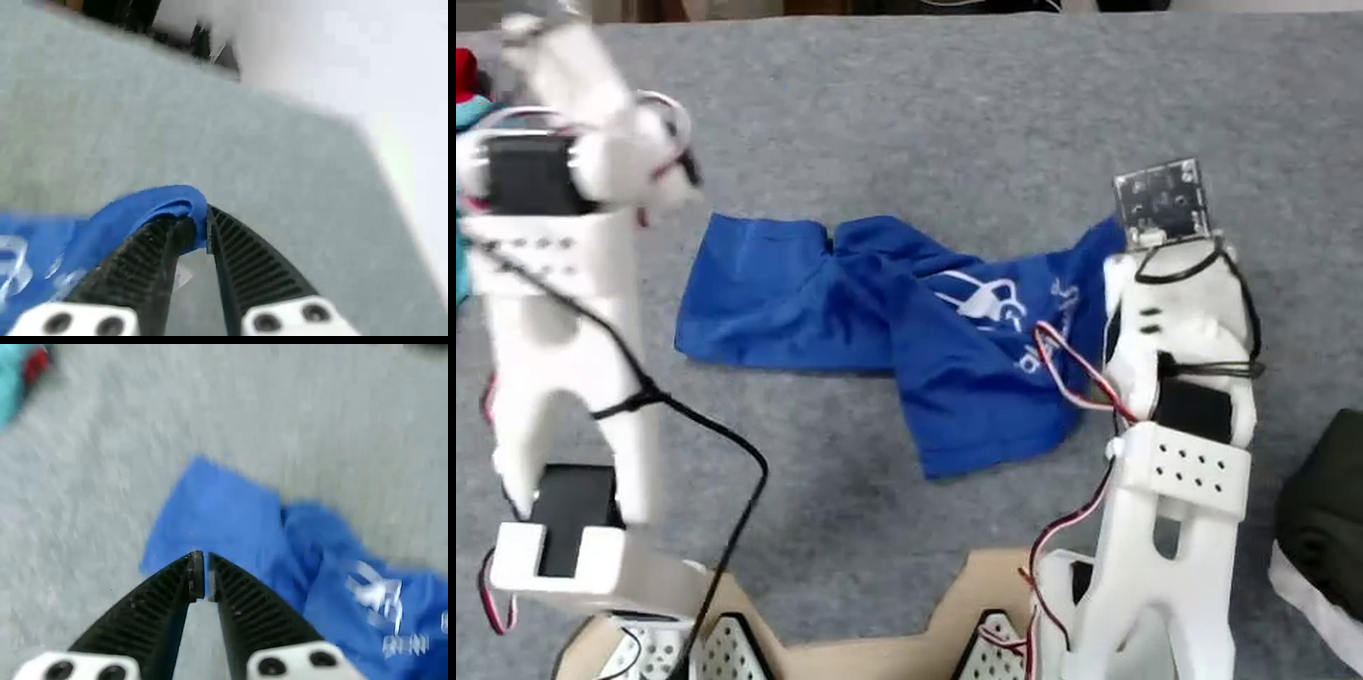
hey which is further back, the blue shirt located at (224, 519) or point (292, 615)
Answer in a sentence. Comparing how far the blue shirt located at (224, 519) and point (292, 615) are from the camera, the farther is the blue shirt located at (224, 519).
What is the direct line distance between the blue shirt located at (224, 519) and point (22, 396)? Answer in a sentence. Between the blue shirt located at (224, 519) and point (22, 396), the distance is 23.2 centimetres.
Could you work out the distance between point (152, 355) and point (36, 461)? Answer in a sentence. The segment joining point (152, 355) and point (36, 461) has a length of 15.9 centimetres.
How much distance separates the camera from point (152, 355)? Answer in a sentence. The distance between the lens and point (152, 355) is 33.4 centimetres.
How far from the camera would you say point (254, 663) is? Answer in a sentence. The estimated depth of point (254, 663) from the camera is 7.4 centimetres.
What's the z-distance of point (36, 461) from the camera? Answer in a sentence. The distance from the camera to point (36, 461) is 30.6 centimetres.
Give an estimate of the distance between point (254, 663) and point (144, 542). Answer in a sentence. From point (254, 663) to point (144, 542) it is 24.6 centimetres.
Where along the depth axis is point (22, 396), counting from the camera? Answer in a sentence. Measured from the camera, point (22, 396) is 31.2 centimetres away.
